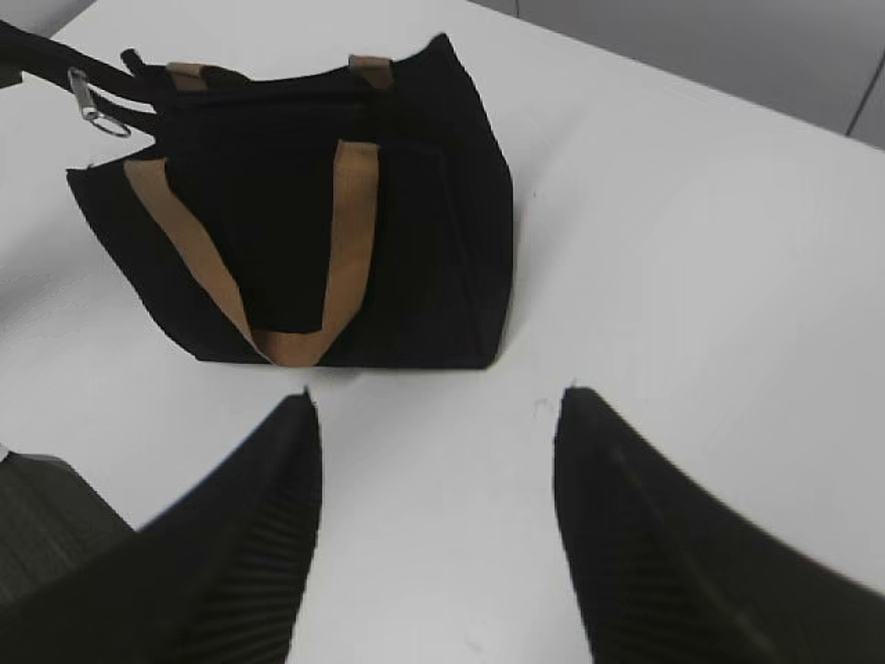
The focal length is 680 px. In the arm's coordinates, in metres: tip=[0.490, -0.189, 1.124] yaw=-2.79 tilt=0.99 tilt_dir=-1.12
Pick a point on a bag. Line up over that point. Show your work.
Bag: at (403, 208)
Spot straight below the gripper: (517, 642)
Gap right in the image: about -0.044 m
Gap up in the image: about 0.217 m
Image right, in the arm's axes = (cos(yaw), sin(yaw)) = (cos(-2.79), sin(-2.79)) = (-0.939, -0.344)
Image up, in the arm's axes = (-sin(yaw), cos(yaw)) = (0.344, -0.939)
Move = gap right * image right + gap up * image up = -0.044 * (-0.939, -0.344) + 0.217 * (0.344, -0.939) = (0.116, -0.189) m
New position = tip + move = (0.490, -0.189) + (0.116, -0.189) = (0.606, -0.378) m
Distance to move = sqrt(0.116^2 + (-0.189)^2) = 0.222 m
Lined up before moving (within 0.02 m)? 0.222 >= 0.02, so no
